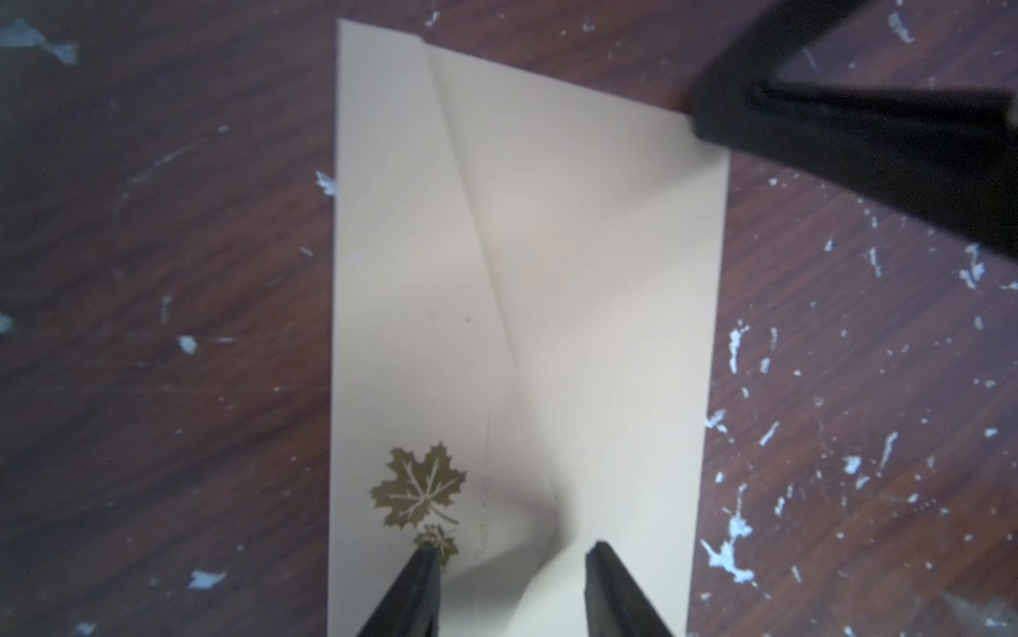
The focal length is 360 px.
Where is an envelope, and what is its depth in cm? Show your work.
Position in the image: (532, 197)
Opposite edges: (334, 328), (713, 335)
Size in the image = sqrt((713 - 334)^2 + (335 - 328)^2) = 379 px
Real size ≈ 10.9 cm
Depth = focal length * real size / size in the image = 360 * 10.9 / 379 = 10.4 cm
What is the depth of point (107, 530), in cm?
7.8
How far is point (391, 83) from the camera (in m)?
0.085
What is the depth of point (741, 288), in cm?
11.3
